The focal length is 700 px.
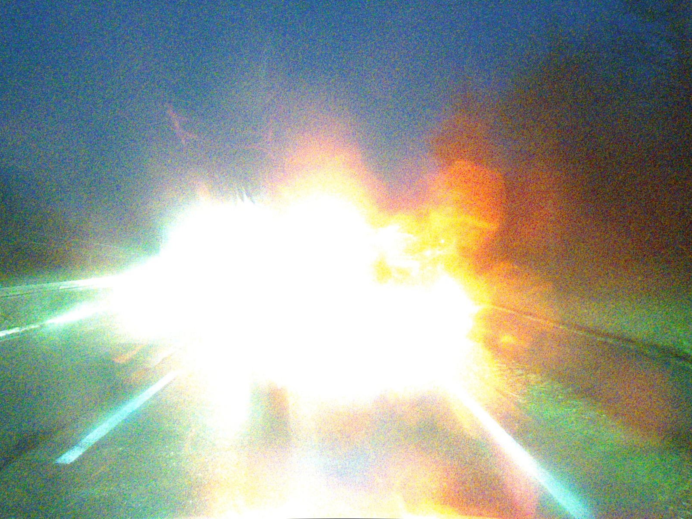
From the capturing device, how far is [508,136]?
27.8 meters

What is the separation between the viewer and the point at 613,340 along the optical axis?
12.9m

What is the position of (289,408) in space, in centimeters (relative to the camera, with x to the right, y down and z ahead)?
(-51, 129, 631)

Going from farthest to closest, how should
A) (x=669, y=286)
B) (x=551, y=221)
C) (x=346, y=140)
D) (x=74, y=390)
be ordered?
(x=551, y=221) → (x=669, y=286) → (x=74, y=390) → (x=346, y=140)

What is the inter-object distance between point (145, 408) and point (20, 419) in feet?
3.80

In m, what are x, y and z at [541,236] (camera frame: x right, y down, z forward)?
(7.89, -0.87, 28.21)

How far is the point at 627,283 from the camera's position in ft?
61.8

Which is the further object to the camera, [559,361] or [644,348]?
[644,348]

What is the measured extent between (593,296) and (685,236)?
3.64 m

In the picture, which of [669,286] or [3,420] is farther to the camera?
[669,286]

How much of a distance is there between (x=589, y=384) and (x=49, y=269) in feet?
127

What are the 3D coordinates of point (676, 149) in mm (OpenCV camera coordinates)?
(8429, -2663, 17848)

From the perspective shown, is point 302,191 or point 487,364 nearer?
point 302,191

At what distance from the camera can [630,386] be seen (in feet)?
25.9

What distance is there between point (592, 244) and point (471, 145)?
59.7ft

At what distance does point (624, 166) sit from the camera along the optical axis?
815 inches

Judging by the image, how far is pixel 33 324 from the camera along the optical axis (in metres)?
13.8

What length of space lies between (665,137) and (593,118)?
156 inches

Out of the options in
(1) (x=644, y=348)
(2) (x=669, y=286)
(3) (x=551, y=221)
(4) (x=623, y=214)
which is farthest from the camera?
(3) (x=551, y=221)

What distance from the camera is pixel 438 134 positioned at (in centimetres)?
4079

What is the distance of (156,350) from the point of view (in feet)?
36.0

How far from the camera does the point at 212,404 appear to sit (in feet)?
23.8

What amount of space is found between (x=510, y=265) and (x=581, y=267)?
26.9 ft
